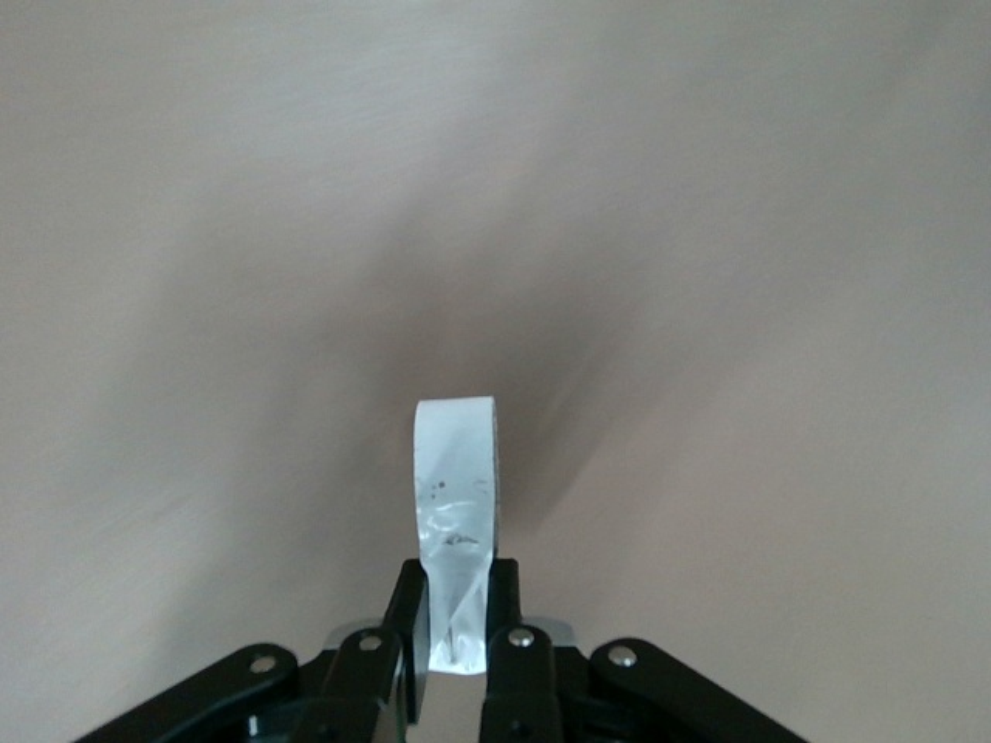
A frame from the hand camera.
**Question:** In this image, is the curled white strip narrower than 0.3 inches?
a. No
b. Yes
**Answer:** a

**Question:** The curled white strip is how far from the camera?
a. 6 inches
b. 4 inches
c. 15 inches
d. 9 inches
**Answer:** a

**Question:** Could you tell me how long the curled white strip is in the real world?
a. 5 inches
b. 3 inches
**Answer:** b

